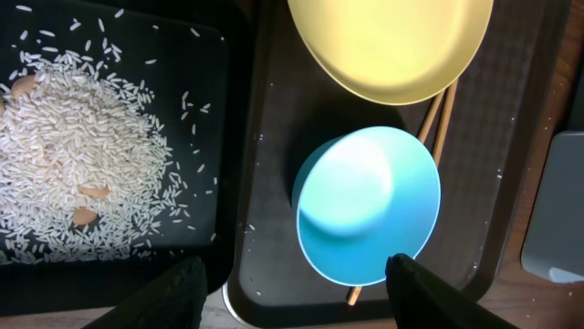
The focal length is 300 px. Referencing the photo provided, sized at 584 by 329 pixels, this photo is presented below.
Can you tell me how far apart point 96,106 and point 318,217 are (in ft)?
0.584

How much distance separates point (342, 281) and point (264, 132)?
0.412 feet

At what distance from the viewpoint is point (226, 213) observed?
0.220 meters

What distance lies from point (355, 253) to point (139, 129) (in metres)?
0.193

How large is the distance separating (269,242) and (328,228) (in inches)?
2.03

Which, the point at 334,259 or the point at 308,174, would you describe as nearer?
the point at 308,174

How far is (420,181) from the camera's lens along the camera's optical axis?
240mm

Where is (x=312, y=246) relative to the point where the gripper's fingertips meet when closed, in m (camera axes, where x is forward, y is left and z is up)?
(0.136, -0.015, -0.030)

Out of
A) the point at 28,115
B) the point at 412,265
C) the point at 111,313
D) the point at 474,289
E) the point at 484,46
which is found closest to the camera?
the point at 111,313

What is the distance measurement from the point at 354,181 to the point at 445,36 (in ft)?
0.497

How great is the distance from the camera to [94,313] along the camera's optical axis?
21.2cm

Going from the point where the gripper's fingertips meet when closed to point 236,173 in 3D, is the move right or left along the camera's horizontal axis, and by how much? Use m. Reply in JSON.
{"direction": "left", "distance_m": 0.039}

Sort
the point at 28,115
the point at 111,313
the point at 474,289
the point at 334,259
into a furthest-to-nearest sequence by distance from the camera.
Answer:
1. the point at 474,289
2. the point at 334,259
3. the point at 28,115
4. the point at 111,313

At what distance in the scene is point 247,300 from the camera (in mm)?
247

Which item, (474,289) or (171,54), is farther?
(474,289)

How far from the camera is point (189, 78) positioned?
0.201 meters

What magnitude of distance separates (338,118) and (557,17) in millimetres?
259

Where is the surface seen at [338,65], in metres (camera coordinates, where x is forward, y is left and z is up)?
(0.233, -0.034, 0.078)

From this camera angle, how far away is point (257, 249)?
9.52 inches

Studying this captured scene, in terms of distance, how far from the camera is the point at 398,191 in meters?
0.260

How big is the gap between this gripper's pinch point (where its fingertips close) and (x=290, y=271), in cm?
17.1

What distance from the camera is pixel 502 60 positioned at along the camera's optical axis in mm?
290

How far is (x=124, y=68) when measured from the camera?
0.615 ft

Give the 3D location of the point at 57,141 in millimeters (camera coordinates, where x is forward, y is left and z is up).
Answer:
(177, 144, 14)

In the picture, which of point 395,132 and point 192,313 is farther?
point 395,132

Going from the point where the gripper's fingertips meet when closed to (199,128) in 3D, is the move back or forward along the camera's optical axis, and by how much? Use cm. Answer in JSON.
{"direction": "forward", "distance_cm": 11.4}

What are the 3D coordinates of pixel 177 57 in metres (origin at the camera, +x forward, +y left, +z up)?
(0.196, 0.078, 0.072)
